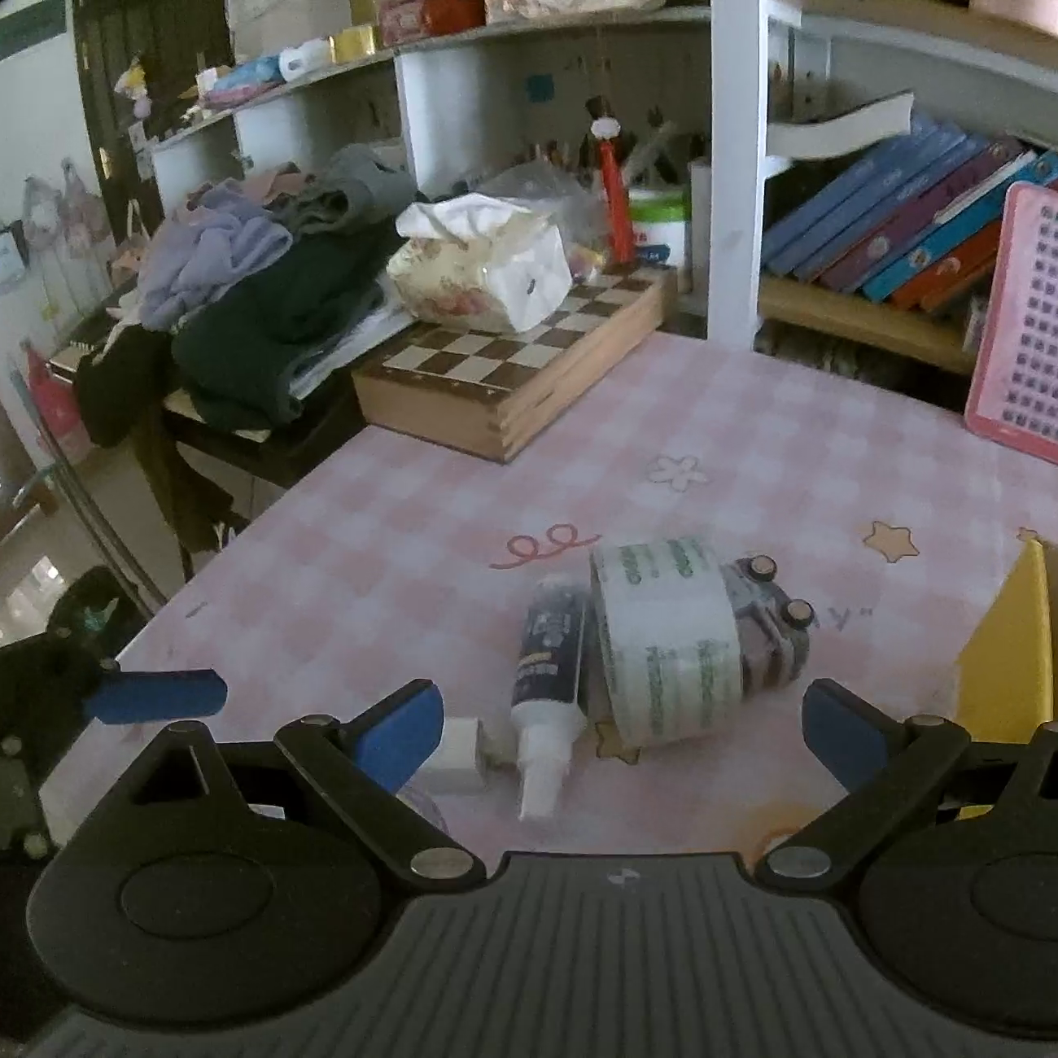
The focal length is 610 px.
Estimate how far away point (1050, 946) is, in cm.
3.4
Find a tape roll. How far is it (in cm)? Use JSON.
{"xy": [669, 637], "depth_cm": 20.6}
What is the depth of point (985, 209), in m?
0.392
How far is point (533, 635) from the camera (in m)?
0.266
